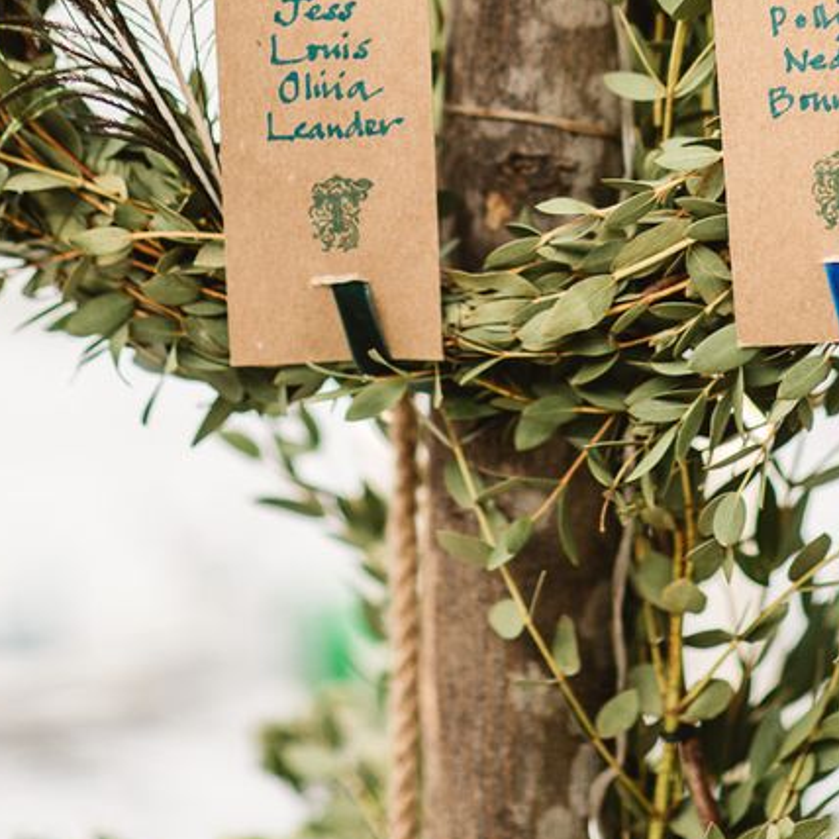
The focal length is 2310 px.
Query: What is the maximum extent of the green leaf at pixel (x=573, y=312)?
Result: That's around 35 mm.
Query: Hey, how wide's the green leaf at pixel (x=573, y=312)?
Result: Looks like 15 mm.
Query: Estimate the distance that separates the twisted rope at pixel (x=406, y=669) and the green leaf at pixel (x=573, y=312).
Result: Just about 185 mm.
Query: What's the distance from my viewpoint to the twisted rope at pixel (x=406, y=669)?
Result: Somewhere near 870 mm.
